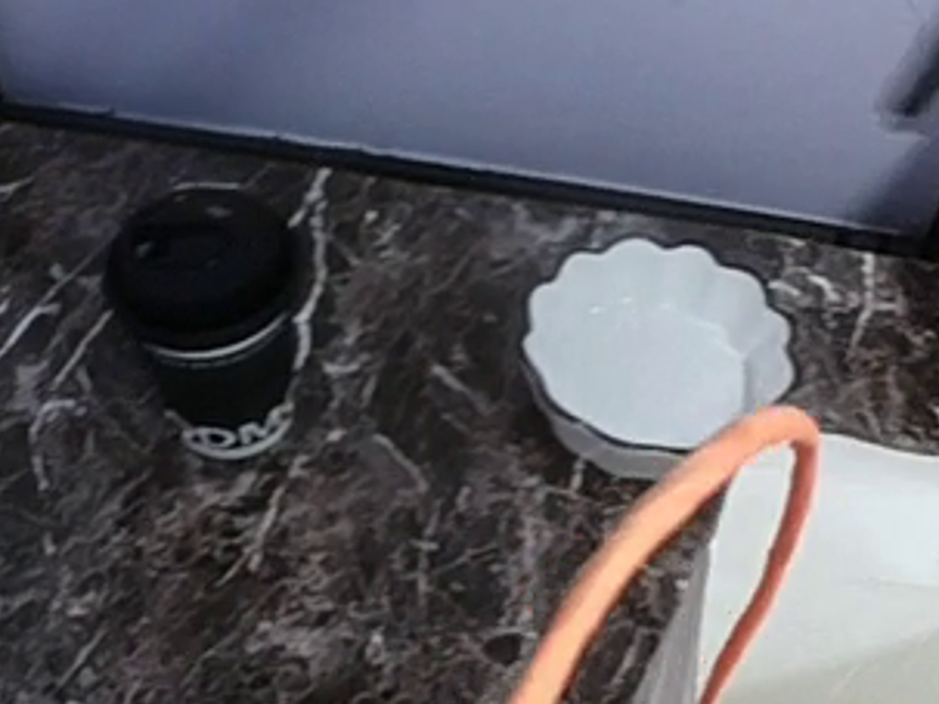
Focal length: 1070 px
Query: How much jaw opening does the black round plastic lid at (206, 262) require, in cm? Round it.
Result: 8 cm wide.
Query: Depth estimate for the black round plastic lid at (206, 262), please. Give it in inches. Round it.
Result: Estimated at 17 in.
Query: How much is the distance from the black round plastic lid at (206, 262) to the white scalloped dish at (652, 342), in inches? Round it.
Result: That's roughly 9 in.
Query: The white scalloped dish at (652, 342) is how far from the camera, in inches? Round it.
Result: That's 21 in.
